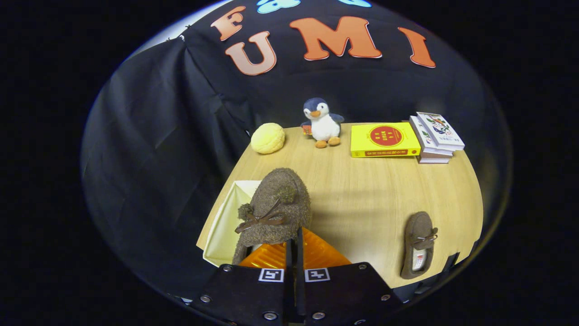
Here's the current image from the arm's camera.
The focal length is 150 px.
A crop window is centered on the yellow plush ball at 268,138. To re-center it on the yellow book at 384,139, which way should it slide, right or left?
right
If the yellow book at 384,139 were pushed directly away from the yellow plush ball at 268,138, would it move to the left or right in the image?
right
Would the penguin plush toy at 322,122 lead if the orange ribbed panel at 323,253 and the penguin plush toy at 322,122 got reeled in toward the camera together?
no
